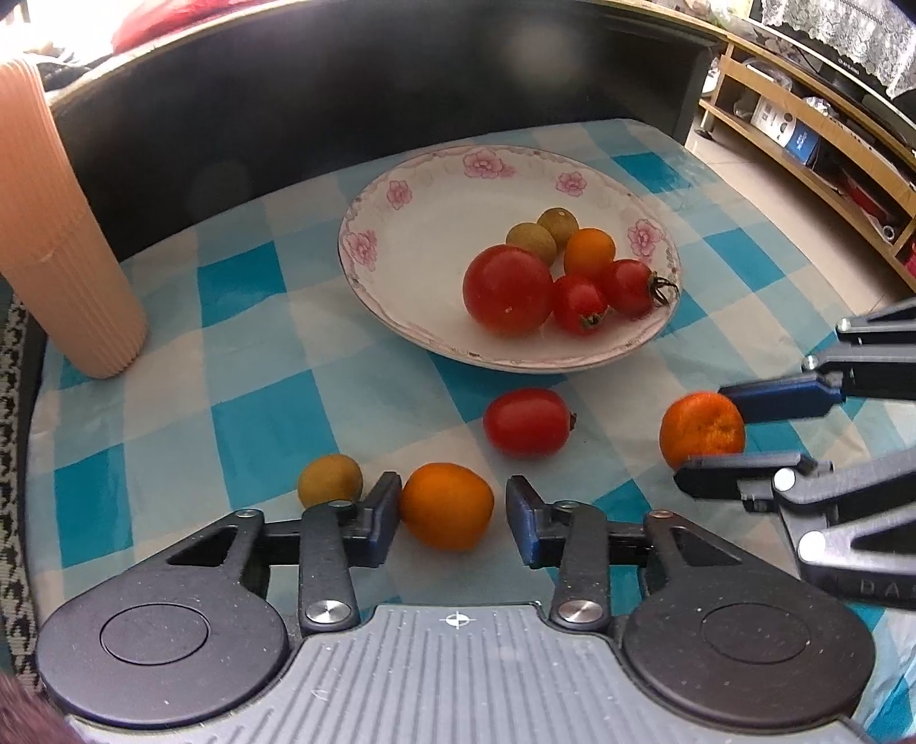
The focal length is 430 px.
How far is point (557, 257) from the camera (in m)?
0.232
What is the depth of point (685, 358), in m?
0.215
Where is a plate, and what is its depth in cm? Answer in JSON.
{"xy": [415, 228], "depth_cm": 24.4}
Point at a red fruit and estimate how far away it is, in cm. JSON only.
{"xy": [580, 305], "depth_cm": 19.0}
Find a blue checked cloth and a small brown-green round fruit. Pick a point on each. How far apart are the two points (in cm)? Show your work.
Blue checked cloth: pixel (262, 370), depth ~ 20.2 cm
Small brown-green round fruit: pixel (529, 236), depth ~ 21.5 cm
Offset across the image ~ 15.5 cm
Depth offset = 21.5 - 20.2 = 1.3 cm
Distance = sqrt(offset across the image**2 + depth offset**2) = sqrt(15.5**2 + 1.3**2) = 15.6 cm
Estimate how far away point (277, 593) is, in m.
0.146
